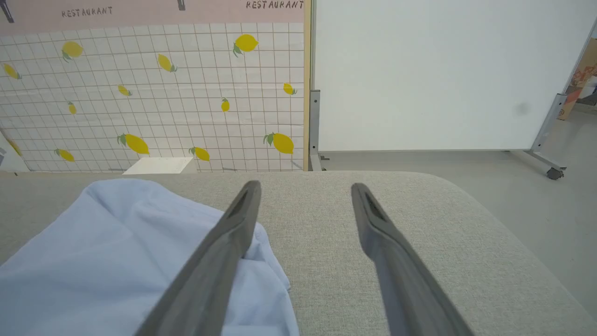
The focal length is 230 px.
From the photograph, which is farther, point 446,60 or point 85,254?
point 446,60

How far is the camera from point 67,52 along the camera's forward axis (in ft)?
2.398

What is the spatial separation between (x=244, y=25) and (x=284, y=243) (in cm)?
69.9

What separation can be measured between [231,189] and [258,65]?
1.755 feet

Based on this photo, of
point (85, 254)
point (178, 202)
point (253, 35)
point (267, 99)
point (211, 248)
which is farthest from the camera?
point (267, 99)

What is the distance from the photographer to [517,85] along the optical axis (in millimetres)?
958

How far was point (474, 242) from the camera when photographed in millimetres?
284

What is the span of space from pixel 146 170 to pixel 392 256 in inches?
39.14

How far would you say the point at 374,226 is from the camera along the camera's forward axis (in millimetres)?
83

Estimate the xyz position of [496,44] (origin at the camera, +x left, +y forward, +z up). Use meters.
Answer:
(-0.795, 0.879, 0.491)

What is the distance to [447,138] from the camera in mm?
1090

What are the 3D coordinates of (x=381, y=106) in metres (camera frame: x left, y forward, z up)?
(-0.372, 1.015, 0.269)

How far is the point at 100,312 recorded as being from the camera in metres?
0.205

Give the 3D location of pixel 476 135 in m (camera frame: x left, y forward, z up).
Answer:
(-0.854, 1.078, 0.152)

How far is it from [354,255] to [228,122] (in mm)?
735

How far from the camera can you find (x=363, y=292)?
0.222 meters

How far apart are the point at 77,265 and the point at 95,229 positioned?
0.059m

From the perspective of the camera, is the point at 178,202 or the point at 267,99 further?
the point at 267,99

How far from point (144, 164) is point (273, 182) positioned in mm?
760

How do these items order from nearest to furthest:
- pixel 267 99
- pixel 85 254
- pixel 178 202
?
pixel 85 254, pixel 178 202, pixel 267 99

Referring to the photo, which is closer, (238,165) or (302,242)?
(302,242)

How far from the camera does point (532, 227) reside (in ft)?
2.378

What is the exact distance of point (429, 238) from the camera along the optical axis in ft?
0.945
